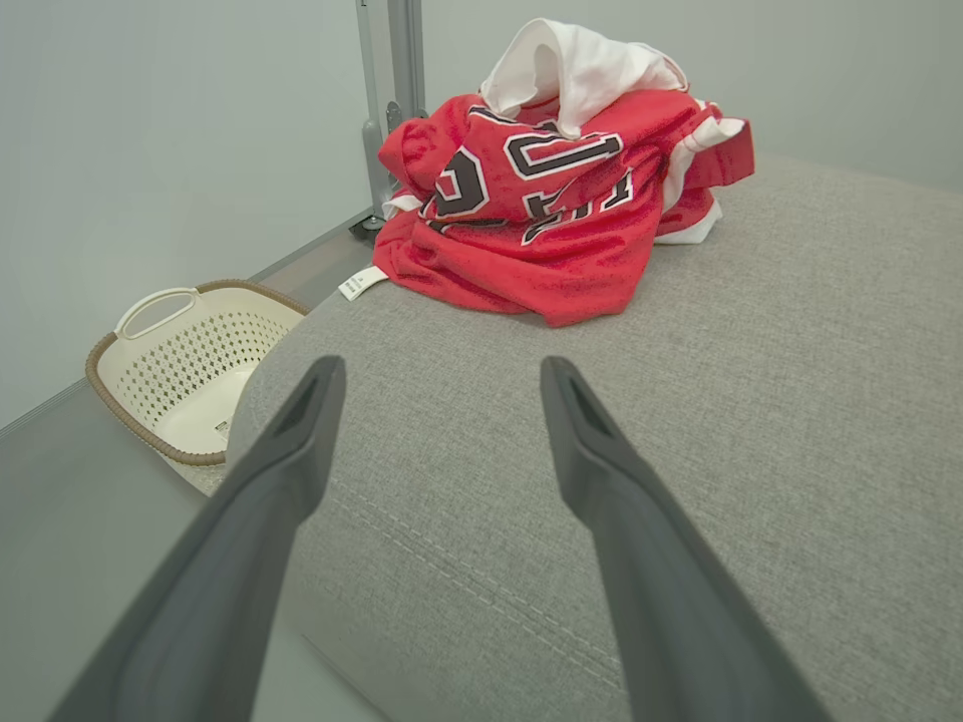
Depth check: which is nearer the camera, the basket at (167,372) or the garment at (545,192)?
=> The garment
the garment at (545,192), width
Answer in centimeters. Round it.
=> 19 centimeters
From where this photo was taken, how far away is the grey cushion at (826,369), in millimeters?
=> 219 millimeters
